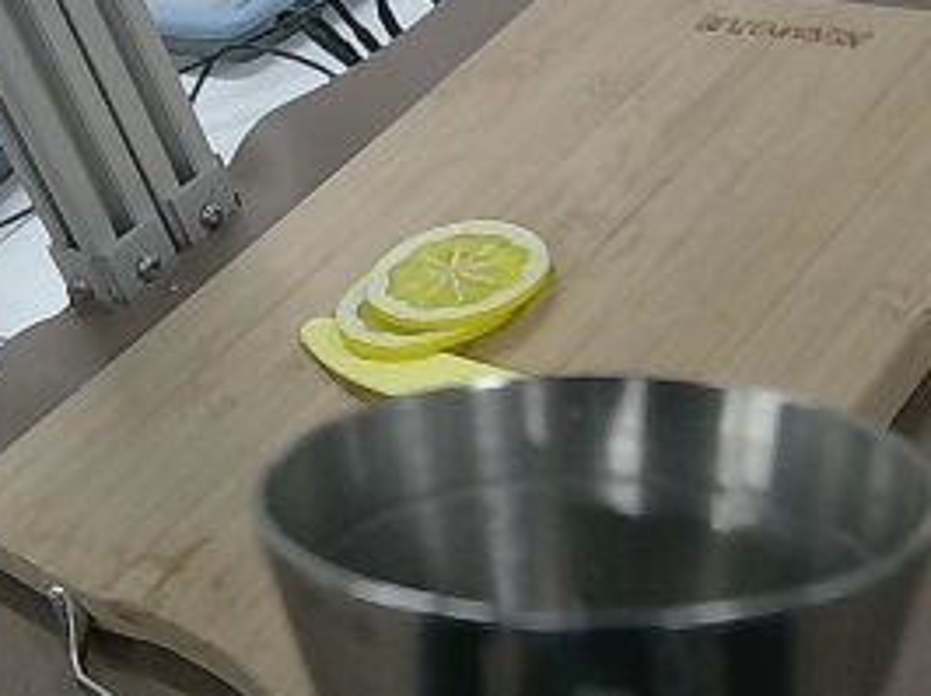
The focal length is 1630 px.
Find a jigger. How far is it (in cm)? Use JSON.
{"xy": [600, 578], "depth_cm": 13.6}
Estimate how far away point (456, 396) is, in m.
0.138
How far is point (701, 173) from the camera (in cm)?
52.5
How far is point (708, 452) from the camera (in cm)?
13.7
